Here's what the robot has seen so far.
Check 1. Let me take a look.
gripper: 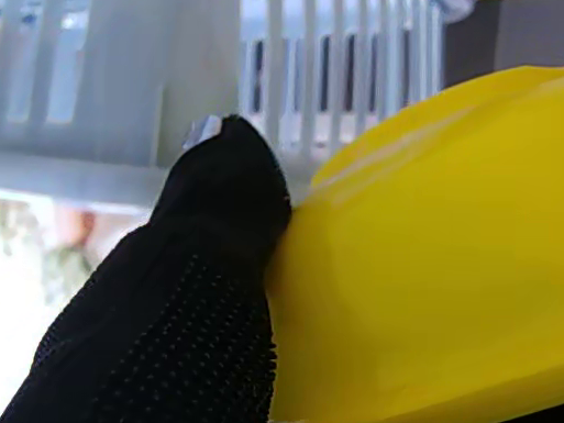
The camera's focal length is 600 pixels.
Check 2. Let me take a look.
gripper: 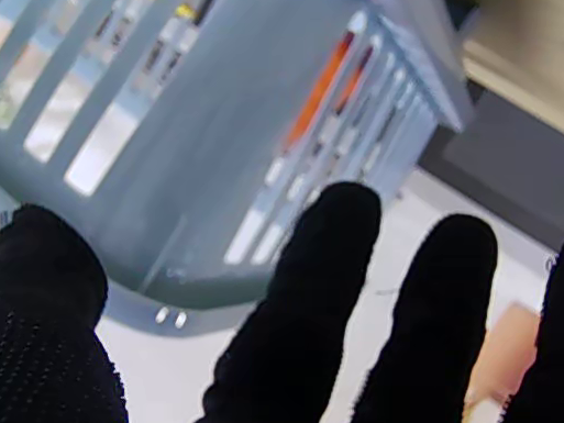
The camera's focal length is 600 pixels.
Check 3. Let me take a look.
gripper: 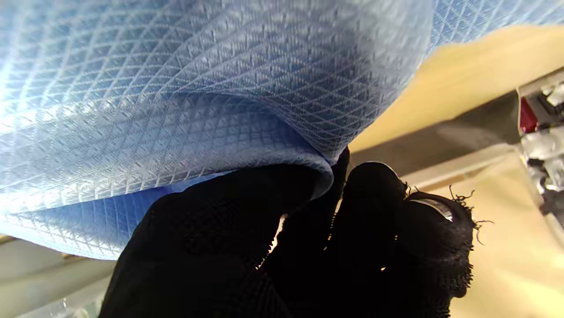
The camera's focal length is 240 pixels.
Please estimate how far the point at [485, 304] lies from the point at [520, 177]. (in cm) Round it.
about 27 centimetres
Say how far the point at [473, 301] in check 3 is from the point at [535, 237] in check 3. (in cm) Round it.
about 18 centimetres
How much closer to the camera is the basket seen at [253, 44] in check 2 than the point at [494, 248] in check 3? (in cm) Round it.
30 centimetres
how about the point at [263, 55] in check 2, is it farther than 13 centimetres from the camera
yes
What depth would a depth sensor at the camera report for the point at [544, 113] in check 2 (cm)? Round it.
about 49 centimetres
